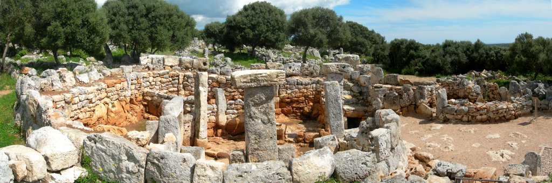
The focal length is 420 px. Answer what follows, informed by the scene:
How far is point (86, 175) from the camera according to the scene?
6.06m

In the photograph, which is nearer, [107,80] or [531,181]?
[531,181]

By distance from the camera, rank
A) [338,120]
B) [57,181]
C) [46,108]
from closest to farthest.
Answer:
1. [57,181]
2. [46,108]
3. [338,120]

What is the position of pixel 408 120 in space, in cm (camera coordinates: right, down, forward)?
(520, 112, 1627)

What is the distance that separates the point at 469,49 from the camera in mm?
29500

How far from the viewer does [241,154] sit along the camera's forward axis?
341 inches

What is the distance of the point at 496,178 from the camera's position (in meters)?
8.92

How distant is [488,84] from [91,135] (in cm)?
1741

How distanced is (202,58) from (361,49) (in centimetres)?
3561

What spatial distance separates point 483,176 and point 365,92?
8830 mm

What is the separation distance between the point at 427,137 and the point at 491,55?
1714cm

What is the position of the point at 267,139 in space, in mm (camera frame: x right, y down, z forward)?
(-182, 972, 8508)

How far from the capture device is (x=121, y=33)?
26.1 meters

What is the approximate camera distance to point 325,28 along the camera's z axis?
35.5 m

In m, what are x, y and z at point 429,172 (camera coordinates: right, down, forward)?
(3.20, 1.68, 8.64)

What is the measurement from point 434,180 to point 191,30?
28199mm

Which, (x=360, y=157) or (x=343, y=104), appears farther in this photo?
(x=343, y=104)

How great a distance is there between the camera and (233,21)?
124 feet

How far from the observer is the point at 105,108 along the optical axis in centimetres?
1249

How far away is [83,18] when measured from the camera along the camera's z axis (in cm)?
2072

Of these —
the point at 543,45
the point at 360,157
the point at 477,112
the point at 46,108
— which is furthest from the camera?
the point at 543,45

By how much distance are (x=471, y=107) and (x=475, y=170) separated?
7.33 m
